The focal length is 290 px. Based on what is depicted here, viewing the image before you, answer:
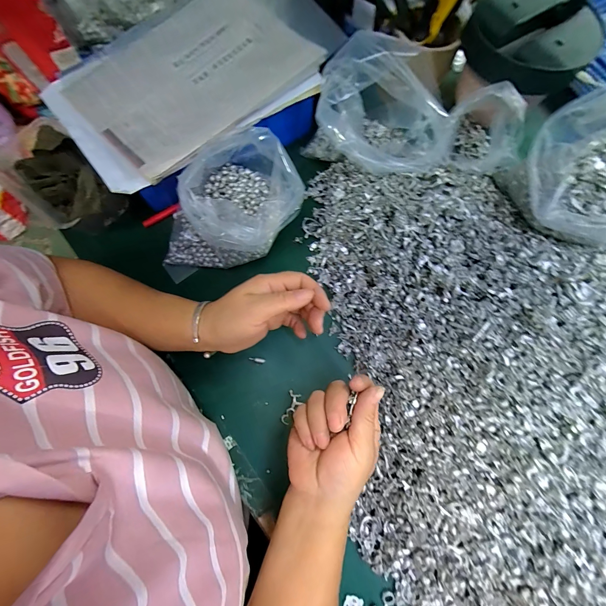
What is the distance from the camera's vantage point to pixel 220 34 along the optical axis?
1.308 feet

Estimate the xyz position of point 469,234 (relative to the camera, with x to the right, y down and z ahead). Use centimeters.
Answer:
(17.7, -7.2, 31.6)

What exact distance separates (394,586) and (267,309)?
0.307m

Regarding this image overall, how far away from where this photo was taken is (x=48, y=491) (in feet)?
0.459

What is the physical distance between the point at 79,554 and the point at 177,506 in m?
0.070

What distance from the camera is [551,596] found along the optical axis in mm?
231

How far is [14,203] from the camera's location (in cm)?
130.8

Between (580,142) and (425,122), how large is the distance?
0.151 meters

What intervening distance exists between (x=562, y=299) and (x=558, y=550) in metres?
0.212

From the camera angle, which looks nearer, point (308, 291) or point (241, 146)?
point (308, 291)

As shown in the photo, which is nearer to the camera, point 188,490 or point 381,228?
point 188,490

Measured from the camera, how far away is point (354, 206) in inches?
15.02

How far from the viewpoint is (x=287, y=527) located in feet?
0.813

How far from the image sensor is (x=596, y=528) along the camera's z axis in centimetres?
23.0

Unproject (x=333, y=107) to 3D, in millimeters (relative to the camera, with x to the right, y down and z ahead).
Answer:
(36, -229, 346)

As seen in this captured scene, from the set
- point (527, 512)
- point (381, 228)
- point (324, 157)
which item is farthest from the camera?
point (324, 157)

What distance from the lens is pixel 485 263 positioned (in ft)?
1.054

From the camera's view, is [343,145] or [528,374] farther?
[343,145]

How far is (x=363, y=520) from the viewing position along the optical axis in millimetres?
306

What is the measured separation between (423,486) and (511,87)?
44.2cm

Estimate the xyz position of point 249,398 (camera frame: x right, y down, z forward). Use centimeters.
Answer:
(-6.4, 11.5, 34.9)

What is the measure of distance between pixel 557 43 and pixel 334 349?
1.506 feet

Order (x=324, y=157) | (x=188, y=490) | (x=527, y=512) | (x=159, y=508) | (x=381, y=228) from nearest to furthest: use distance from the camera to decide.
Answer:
(x=159, y=508)
(x=188, y=490)
(x=527, y=512)
(x=381, y=228)
(x=324, y=157)
